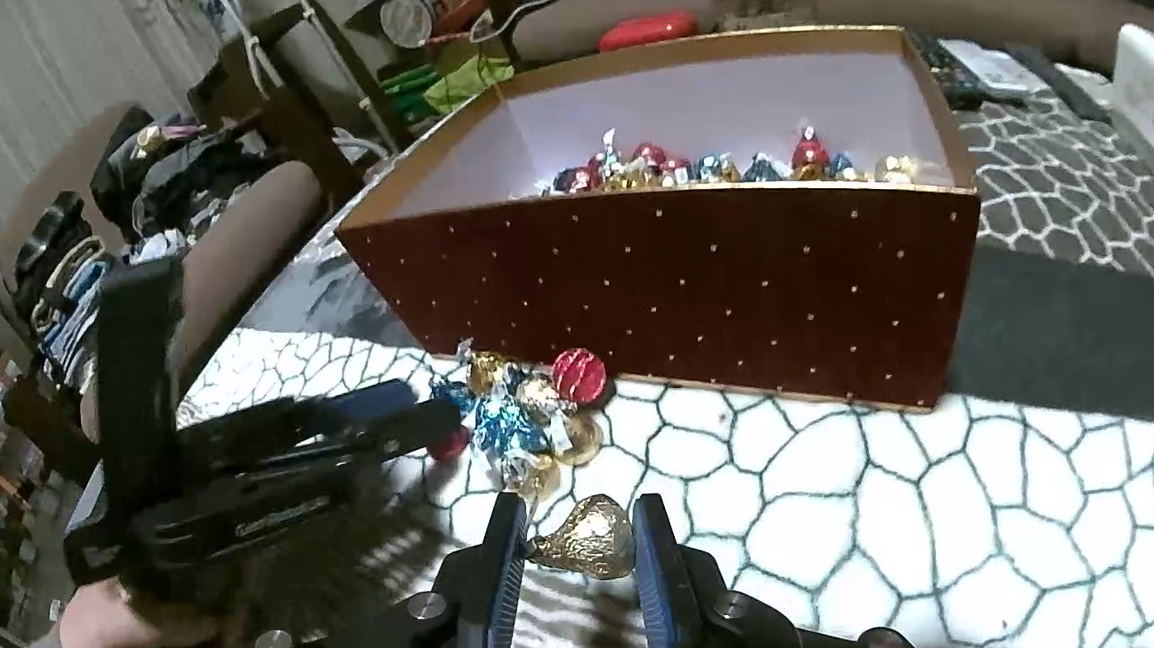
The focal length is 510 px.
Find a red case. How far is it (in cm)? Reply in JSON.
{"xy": [646, 31], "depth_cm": 33.5}
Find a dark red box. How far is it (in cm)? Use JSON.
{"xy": [704, 295], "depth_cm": 15.7}
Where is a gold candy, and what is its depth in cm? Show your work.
Position in the image: (592, 539)
Endpoints: (576, 572), (595, 494)
Apparent size = sqrt((595 - 576)^2 + (572 - 494)^2) = 80 px
Real size ≈ 2.0 cm
Distance from the camera = focal length * real size / apparent size = 510 * 2.0 / 80 = 12.8 cm
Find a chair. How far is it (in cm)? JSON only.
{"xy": [248, 237], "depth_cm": 81.4}
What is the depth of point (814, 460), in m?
0.164
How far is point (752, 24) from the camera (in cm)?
28.4
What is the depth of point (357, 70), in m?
1.176
